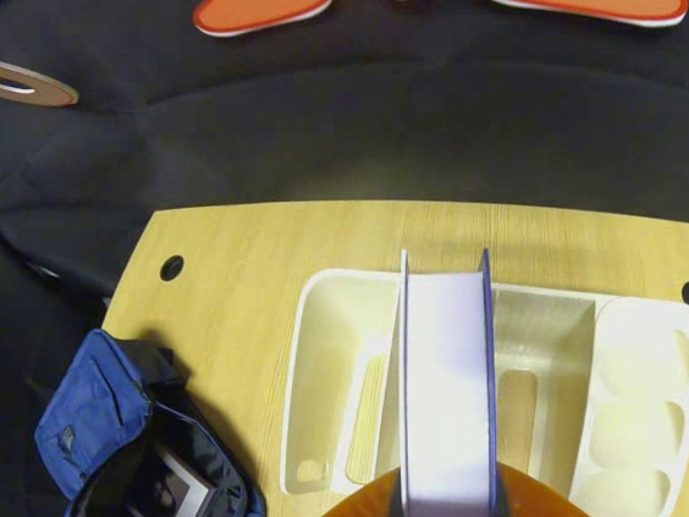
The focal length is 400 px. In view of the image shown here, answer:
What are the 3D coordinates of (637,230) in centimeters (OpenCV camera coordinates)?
(42.1, -6.3, 45.9)

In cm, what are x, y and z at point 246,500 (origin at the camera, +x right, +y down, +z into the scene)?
(-13.6, 31.2, 37.4)

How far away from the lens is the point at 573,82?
0.261 metres

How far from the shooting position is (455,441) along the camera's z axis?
100mm

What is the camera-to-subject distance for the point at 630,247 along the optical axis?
17.65 inches

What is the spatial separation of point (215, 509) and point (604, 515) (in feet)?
1.440

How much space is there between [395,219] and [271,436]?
0.390m

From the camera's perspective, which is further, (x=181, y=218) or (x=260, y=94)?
(x=181, y=218)

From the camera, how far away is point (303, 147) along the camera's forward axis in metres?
0.470

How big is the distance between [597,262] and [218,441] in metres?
0.577

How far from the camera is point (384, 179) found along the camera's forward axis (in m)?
0.528

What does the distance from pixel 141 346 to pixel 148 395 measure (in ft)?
0.362

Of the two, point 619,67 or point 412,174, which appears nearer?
point 619,67

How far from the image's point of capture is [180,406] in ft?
1.548

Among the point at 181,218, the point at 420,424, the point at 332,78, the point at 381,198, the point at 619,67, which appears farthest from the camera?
the point at 181,218

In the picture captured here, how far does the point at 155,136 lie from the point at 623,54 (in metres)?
0.517

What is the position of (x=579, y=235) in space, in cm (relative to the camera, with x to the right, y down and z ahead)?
(32.9, -4.7, 48.5)

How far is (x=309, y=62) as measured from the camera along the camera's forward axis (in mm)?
315

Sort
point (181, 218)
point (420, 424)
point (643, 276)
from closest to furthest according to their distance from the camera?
point (420, 424) < point (643, 276) < point (181, 218)

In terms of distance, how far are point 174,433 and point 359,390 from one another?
0.874 ft

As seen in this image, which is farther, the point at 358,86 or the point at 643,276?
the point at 643,276

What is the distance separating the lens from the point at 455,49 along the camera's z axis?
27.0 cm

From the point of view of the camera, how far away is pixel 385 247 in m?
0.564
